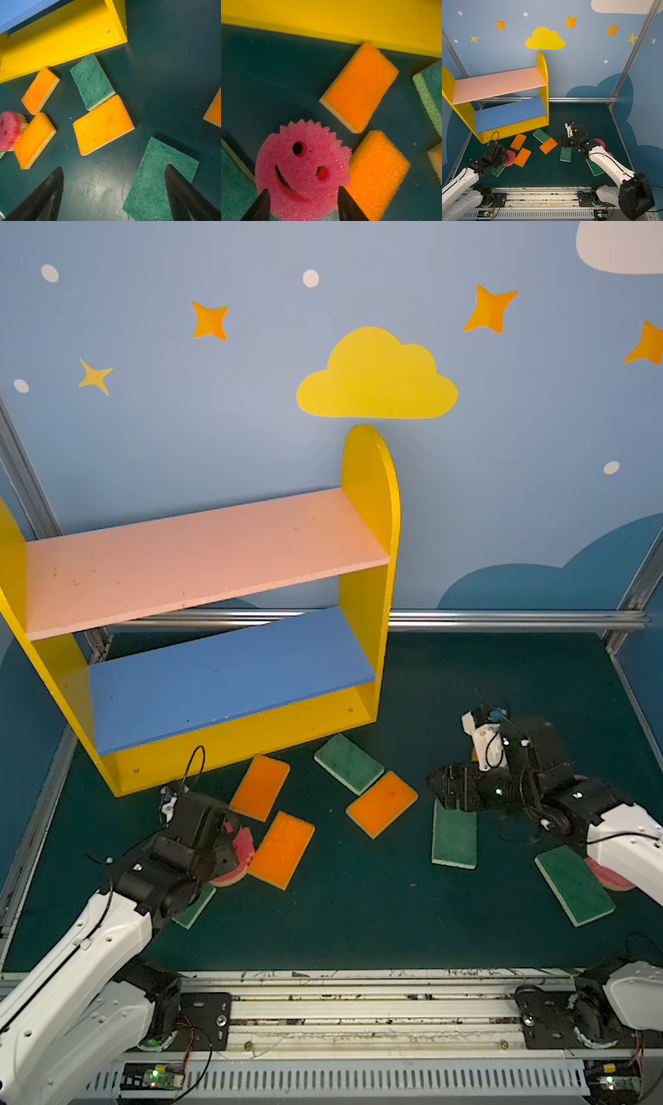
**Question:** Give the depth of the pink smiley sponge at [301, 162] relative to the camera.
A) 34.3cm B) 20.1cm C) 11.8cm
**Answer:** C) 11.8cm

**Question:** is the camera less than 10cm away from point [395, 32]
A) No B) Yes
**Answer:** A) No

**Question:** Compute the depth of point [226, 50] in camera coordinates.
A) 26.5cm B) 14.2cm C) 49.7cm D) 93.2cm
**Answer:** B) 14.2cm

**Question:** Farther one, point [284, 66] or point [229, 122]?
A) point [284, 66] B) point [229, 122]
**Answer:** A) point [284, 66]

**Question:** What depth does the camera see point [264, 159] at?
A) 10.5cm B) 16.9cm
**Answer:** A) 10.5cm

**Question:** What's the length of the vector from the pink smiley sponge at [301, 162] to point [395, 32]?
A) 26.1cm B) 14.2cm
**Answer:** A) 26.1cm

